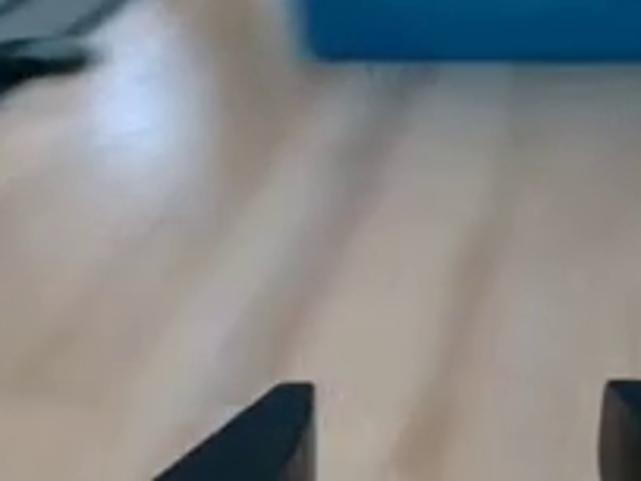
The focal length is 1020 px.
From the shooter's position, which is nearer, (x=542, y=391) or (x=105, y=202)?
(x=542, y=391)

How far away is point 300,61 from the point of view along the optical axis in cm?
48.8

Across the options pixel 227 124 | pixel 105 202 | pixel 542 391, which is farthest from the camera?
pixel 227 124

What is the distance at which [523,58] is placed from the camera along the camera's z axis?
0.472 meters

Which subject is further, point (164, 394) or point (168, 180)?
point (168, 180)

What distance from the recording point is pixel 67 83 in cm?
48.4

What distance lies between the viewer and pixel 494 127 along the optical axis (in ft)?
1.370

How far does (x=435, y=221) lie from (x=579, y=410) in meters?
0.107

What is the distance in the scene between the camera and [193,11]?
1.825ft

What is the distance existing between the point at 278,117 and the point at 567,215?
5.51 inches

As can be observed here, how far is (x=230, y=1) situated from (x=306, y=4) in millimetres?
106

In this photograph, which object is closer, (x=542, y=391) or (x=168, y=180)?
(x=542, y=391)

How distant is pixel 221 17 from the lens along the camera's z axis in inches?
21.61

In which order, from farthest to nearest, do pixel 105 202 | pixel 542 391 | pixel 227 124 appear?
pixel 227 124
pixel 105 202
pixel 542 391

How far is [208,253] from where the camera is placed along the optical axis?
0.346 meters

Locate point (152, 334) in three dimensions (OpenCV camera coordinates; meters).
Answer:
(-0.050, 0.028, 0.307)

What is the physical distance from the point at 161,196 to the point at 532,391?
0.550ft

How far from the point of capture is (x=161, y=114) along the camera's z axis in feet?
1.462

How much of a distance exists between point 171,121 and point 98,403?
0.184 m

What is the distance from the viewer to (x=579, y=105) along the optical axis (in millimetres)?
430

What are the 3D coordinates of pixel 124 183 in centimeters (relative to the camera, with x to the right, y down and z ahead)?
(-7.4, -2.1, 39.3)

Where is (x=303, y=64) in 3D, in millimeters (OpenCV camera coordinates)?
(-8, -84, 487)

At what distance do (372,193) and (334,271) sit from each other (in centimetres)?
5.4
